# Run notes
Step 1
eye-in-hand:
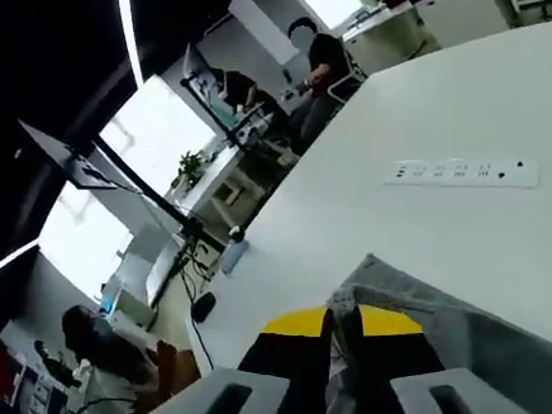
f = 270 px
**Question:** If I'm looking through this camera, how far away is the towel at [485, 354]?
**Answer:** 16.5 cm

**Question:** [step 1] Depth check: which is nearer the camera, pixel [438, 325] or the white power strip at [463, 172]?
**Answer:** Pixel [438, 325]

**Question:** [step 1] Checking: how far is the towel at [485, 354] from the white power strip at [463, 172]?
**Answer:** 27.5 cm

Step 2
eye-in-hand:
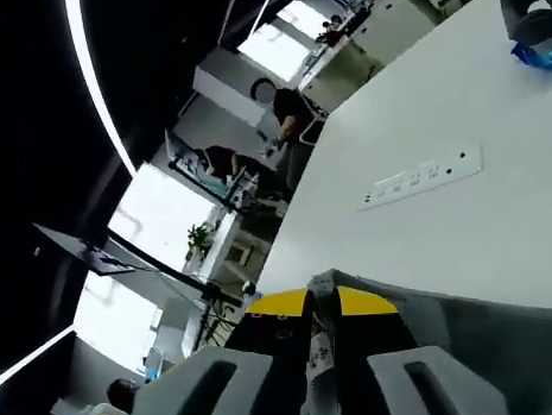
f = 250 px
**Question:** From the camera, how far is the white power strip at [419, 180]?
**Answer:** 37.0 cm

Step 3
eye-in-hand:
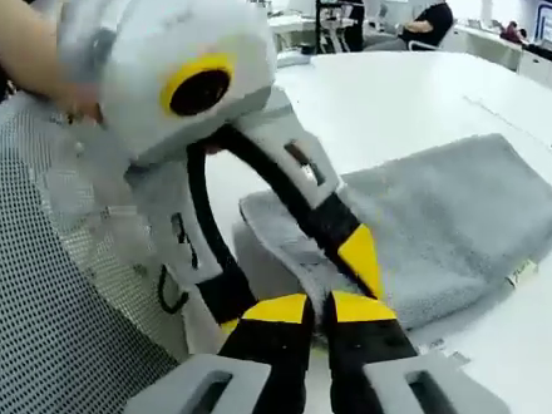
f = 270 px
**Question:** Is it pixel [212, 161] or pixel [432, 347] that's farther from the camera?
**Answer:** Pixel [212, 161]

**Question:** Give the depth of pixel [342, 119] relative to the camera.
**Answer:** 38.4 cm

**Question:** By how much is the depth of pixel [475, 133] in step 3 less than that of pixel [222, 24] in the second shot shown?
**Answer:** 319.9 cm

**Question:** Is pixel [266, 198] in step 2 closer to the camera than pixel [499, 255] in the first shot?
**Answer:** No

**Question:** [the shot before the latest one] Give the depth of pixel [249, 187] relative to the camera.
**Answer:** 239.2 cm

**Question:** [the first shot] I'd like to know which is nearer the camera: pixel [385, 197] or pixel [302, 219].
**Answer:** Pixel [385, 197]

